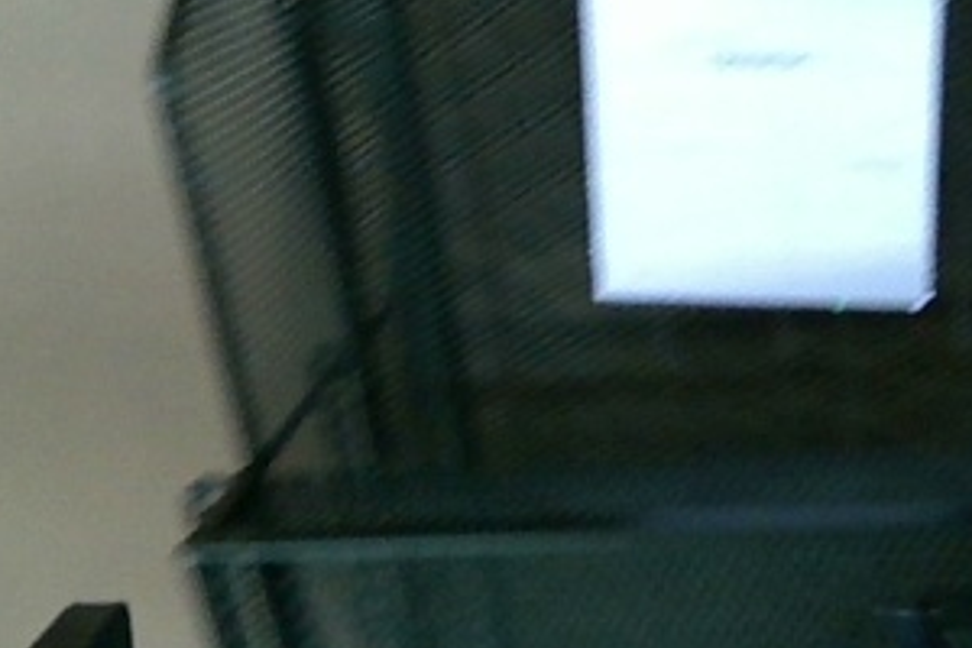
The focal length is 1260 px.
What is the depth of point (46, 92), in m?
0.38
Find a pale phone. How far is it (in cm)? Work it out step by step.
Pixel: (763, 111)
Edge pixels: (581, 115), (941, 115)
Apparent size = 941 - 581 = 360 px
True size ~ 7.6 cm
Depth = focal length * true size / apparent size = 1260 * 7.6 / 360 = 26.6 cm
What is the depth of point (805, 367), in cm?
36.9
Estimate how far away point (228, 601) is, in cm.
24.9
